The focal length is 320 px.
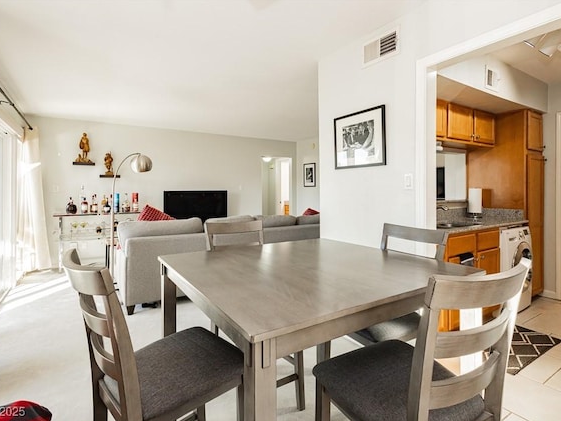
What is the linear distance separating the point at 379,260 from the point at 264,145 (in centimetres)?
615

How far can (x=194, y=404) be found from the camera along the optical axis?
39.5 inches

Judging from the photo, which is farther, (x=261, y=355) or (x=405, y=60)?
(x=405, y=60)

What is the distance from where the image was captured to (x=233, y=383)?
109 cm

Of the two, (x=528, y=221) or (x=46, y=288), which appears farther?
(x=46, y=288)

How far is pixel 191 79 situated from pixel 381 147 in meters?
2.22

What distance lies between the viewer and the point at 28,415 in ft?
2.71

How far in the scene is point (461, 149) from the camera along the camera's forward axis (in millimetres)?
3660

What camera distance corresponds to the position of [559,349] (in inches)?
91.2

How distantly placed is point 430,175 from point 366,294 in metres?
1.47

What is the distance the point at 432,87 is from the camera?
2155mm

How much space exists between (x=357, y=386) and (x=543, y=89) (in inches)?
158

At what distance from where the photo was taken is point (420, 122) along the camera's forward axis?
84.1 inches

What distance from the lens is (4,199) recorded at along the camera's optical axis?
390 cm

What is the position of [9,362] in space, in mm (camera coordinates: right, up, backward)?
(-1858, -1044, -2223)

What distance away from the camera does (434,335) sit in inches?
30.0

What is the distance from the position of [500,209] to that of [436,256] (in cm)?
252

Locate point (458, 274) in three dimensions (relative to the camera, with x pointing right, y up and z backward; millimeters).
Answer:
(698, -251, -1219)

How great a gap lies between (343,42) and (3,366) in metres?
3.44

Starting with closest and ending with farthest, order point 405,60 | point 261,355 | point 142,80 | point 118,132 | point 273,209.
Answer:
point 261,355
point 405,60
point 142,80
point 118,132
point 273,209

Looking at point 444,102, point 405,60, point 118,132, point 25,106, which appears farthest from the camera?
point 118,132

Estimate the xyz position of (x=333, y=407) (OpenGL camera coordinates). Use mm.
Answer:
(290, -1071, -1711)

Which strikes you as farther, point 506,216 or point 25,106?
point 25,106
